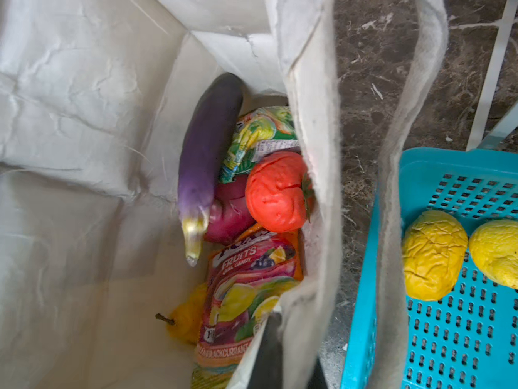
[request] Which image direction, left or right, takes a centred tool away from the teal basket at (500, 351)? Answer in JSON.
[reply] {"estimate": "left"}
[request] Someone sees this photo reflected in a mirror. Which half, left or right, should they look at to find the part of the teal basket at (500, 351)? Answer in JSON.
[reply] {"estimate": "left"}
